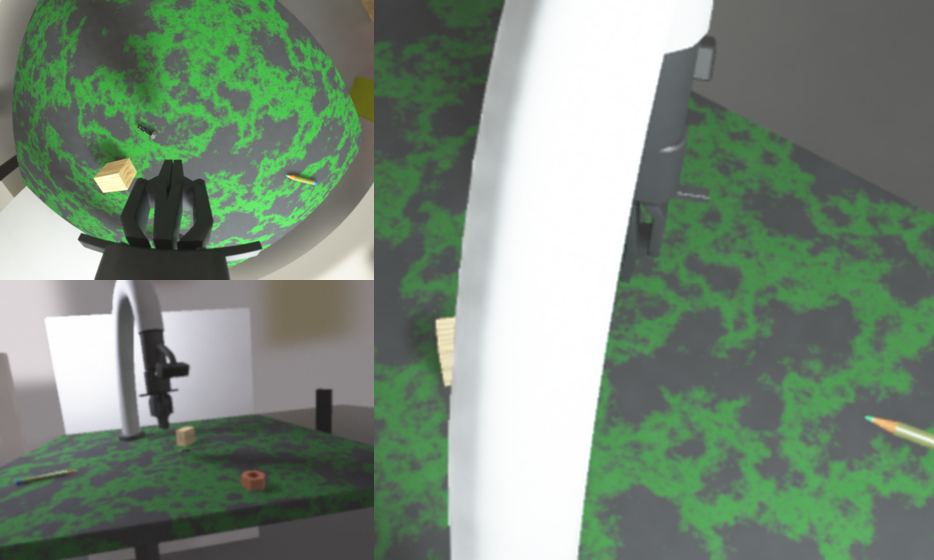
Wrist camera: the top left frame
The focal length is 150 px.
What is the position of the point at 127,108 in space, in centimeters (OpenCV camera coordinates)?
(-7.9, -4.1, 18.0)

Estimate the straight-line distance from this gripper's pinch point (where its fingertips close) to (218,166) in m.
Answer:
0.10

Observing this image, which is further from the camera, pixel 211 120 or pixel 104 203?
pixel 104 203

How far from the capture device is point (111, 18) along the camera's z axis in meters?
0.13

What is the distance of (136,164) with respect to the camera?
213 mm

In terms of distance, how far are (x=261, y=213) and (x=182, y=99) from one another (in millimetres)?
275

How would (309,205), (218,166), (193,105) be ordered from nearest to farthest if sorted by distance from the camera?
(193,105) < (218,166) < (309,205)

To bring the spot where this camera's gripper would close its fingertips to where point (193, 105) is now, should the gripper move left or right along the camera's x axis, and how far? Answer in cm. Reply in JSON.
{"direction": "right", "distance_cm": 2.1}

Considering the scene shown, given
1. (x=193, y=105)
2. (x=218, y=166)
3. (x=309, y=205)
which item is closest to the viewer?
(x=193, y=105)

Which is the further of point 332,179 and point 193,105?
point 332,179

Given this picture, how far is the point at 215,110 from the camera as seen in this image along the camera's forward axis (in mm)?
178

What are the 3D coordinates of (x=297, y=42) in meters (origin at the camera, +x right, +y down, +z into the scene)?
(0.158, -0.139, 0.132)

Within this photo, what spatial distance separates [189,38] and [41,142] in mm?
354

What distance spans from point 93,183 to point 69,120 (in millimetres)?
128

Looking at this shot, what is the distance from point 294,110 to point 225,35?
0.466 feet

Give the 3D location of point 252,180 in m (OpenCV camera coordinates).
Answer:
(0.109, 0.066, 0.219)

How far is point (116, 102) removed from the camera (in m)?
0.18

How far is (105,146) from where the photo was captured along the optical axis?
0.667ft

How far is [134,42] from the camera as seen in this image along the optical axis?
0.15 meters

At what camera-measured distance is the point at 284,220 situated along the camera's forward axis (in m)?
0.27

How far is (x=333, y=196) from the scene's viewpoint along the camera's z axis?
119.0cm

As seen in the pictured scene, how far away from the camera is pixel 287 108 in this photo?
6.75 inches

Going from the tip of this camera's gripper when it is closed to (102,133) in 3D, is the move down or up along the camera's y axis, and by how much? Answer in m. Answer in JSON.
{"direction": "up", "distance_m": 0.037}

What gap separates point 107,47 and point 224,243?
0.47 metres

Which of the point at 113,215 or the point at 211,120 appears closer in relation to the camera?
the point at 211,120

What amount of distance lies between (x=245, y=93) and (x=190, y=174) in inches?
5.52

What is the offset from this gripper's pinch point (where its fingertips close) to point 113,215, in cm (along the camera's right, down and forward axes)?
(-15.4, 14.3, 13.8)
